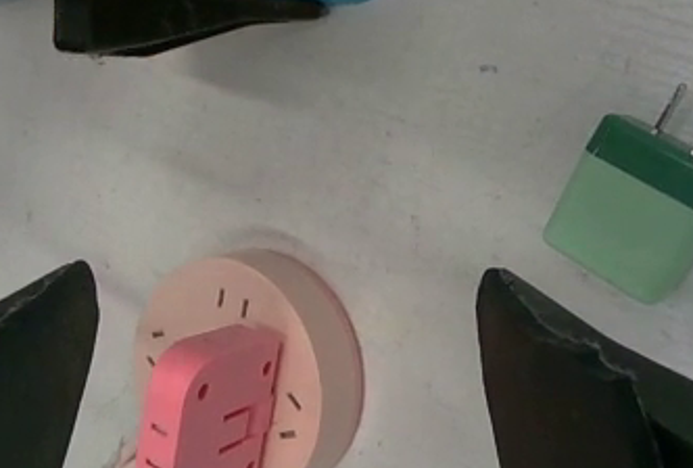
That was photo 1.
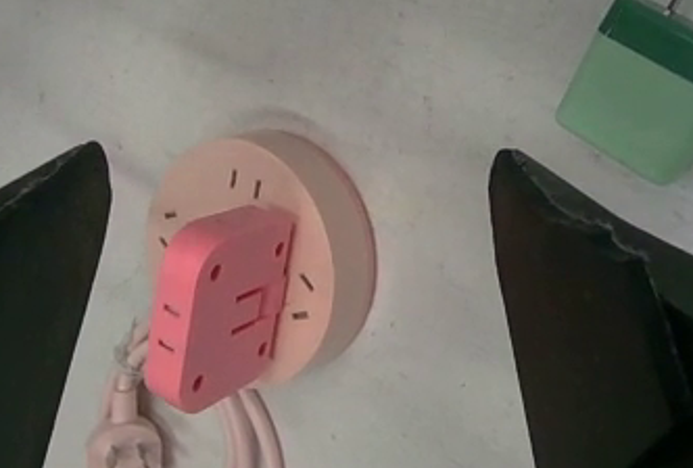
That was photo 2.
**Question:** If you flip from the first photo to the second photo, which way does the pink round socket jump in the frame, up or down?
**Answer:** up

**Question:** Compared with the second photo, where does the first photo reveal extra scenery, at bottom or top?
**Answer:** top

